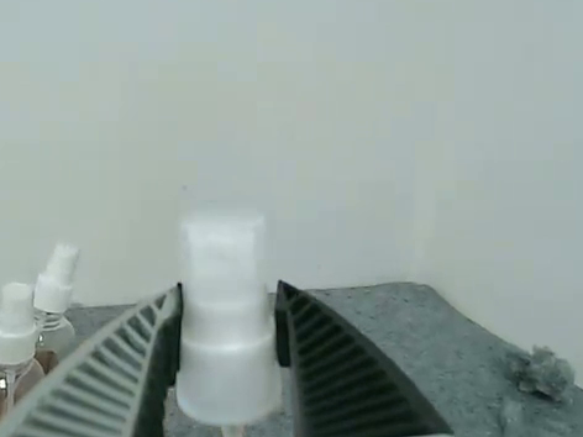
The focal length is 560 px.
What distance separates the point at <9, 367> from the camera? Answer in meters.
0.297 meters.
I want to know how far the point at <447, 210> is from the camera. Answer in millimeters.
Depth: 879 millimeters.
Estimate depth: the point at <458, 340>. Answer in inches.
Estimated at 29.8 inches.
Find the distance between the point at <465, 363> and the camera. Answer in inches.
27.4 inches or so.
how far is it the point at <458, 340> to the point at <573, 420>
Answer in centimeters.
The distance is about 15.9 centimeters.
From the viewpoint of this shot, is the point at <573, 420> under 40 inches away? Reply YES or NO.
YES
